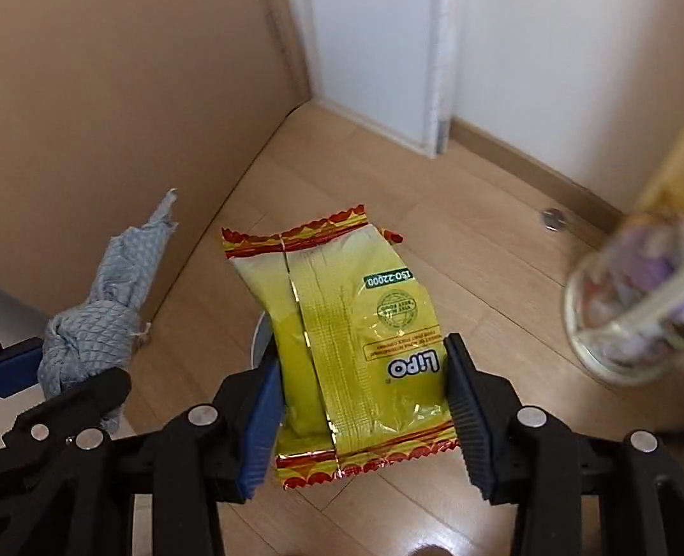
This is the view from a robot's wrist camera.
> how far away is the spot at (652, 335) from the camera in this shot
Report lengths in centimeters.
~45.2 centimetres.
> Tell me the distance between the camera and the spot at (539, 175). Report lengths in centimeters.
~74.3 centimetres.
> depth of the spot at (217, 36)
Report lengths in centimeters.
~63.5 centimetres.
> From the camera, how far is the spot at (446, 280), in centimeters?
~73.2 centimetres.
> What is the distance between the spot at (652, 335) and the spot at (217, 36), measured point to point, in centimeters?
~93.2 centimetres.
